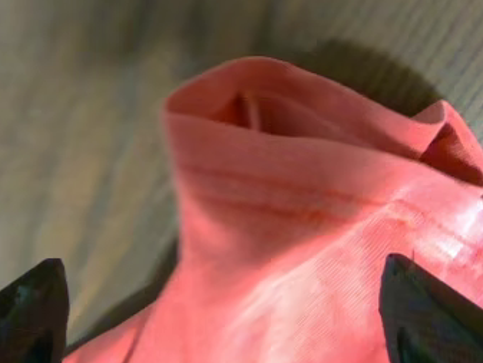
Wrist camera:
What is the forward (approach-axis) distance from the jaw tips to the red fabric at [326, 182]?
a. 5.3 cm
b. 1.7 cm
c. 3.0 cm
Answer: a
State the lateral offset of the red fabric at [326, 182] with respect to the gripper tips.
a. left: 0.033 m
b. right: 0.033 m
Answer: b
